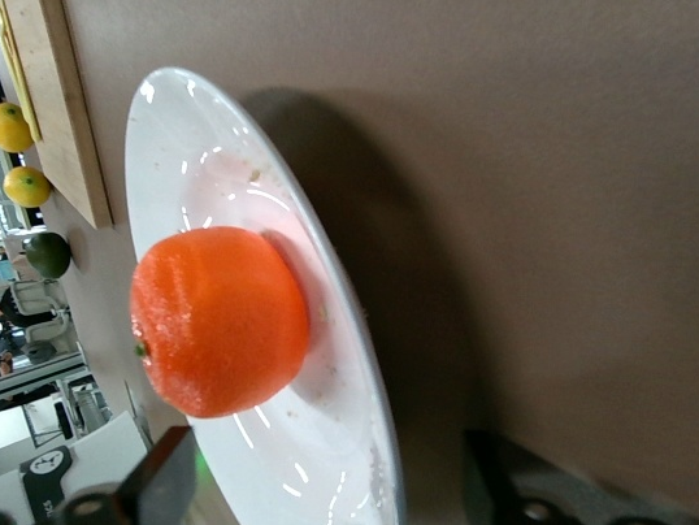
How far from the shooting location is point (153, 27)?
268 mm

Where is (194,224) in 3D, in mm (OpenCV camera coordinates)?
(-74, -18, 244)

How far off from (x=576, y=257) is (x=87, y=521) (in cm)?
11.6

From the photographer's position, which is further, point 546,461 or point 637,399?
point 546,461

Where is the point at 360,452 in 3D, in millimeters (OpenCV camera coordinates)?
(4, 70, 184)

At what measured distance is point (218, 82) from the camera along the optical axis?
0.727 feet

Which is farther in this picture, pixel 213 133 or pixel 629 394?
pixel 213 133

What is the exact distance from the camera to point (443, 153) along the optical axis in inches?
5.05

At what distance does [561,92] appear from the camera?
0.324ft

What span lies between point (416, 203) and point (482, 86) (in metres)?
0.038

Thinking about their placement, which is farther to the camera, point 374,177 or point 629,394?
point 374,177

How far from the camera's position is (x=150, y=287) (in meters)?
0.175

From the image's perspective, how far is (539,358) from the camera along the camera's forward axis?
0.121m

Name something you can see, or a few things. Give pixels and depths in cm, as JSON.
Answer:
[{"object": "plate", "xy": [192, 142], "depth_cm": 20.7}, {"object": "orange", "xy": [217, 319], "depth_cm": 16.4}]

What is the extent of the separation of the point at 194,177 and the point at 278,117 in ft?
0.190

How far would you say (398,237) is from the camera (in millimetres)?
151

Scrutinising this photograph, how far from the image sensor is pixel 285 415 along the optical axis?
23.5 centimetres
